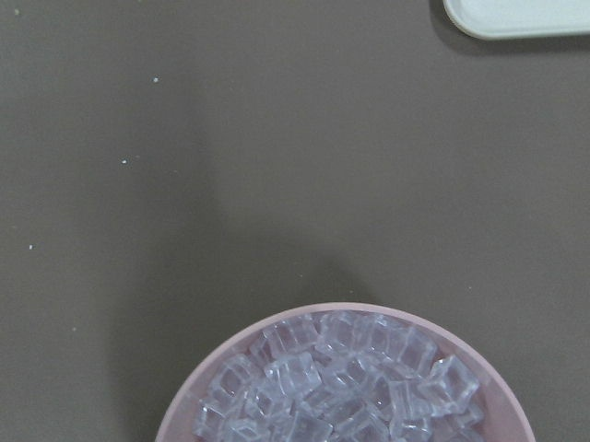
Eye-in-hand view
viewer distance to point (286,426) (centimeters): 27.0
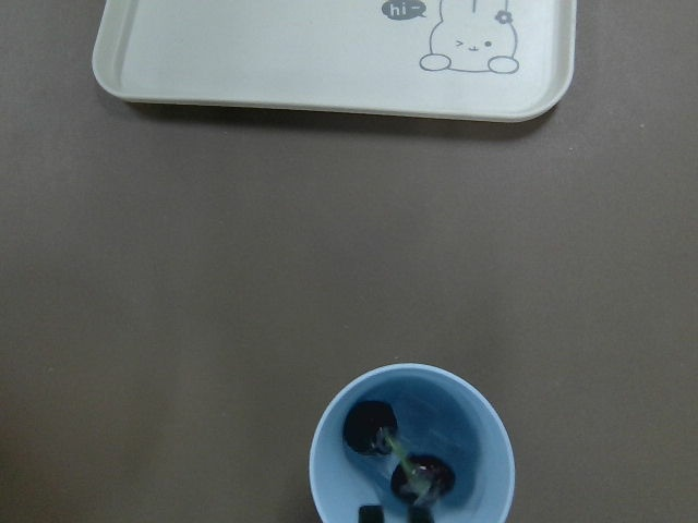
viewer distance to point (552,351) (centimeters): 27.0
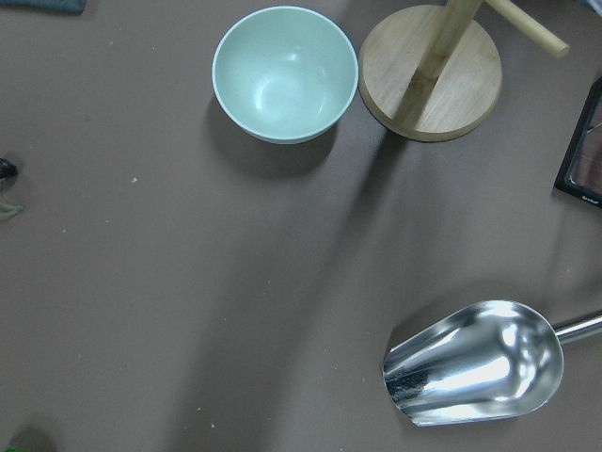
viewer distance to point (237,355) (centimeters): 40.7
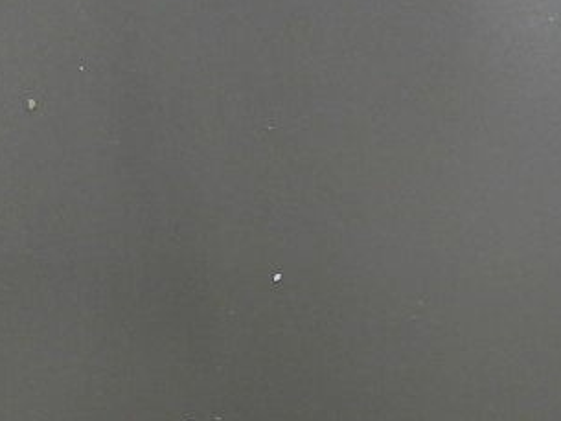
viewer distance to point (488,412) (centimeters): 31.4
